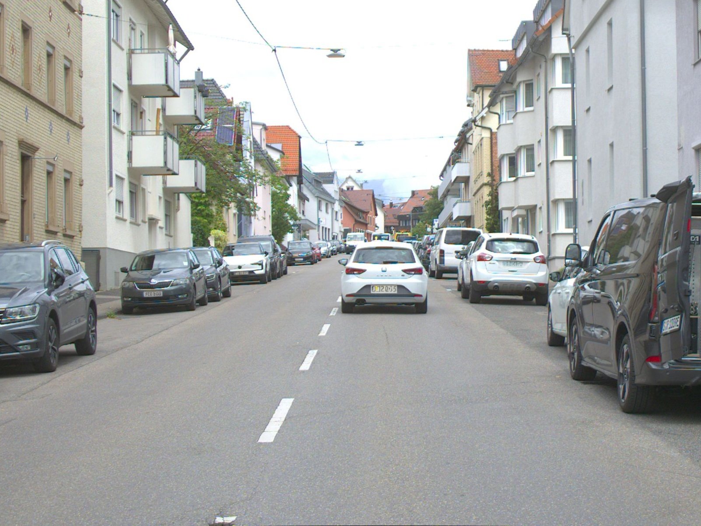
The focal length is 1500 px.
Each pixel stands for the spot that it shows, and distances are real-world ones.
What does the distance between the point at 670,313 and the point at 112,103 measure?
36.6 meters

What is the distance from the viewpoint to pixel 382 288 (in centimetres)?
2878

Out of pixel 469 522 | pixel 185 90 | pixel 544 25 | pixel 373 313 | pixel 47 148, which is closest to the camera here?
pixel 469 522

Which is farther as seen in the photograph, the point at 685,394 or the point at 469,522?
the point at 685,394

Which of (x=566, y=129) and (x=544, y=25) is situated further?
(x=544, y=25)

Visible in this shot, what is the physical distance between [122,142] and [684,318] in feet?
122

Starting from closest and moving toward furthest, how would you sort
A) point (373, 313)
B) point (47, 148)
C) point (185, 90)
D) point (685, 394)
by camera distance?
1. point (685, 394)
2. point (373, 313)
3. point (47, 148)
4. point (185, 90)

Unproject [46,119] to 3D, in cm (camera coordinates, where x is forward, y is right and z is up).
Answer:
(3700, -748, 351)

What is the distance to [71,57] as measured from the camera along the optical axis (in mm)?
39869

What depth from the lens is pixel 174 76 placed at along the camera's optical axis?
51.4m

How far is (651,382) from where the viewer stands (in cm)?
1284

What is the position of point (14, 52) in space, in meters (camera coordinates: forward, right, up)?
(34.13, -7.61, 4.74)

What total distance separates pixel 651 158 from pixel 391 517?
2913 centimetres

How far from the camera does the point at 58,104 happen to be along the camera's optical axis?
38.0 m

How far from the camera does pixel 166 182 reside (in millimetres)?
58231

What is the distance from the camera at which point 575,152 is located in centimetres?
5651

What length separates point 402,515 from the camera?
8420mm

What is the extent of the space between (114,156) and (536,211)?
25050 millimetres

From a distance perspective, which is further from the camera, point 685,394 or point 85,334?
point 85,334

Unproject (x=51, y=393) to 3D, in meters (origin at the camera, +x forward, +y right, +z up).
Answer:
(16.41, -3.25, -1.41)

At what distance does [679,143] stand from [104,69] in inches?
763

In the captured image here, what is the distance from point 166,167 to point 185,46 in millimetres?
4296

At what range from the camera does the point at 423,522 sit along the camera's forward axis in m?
8.19
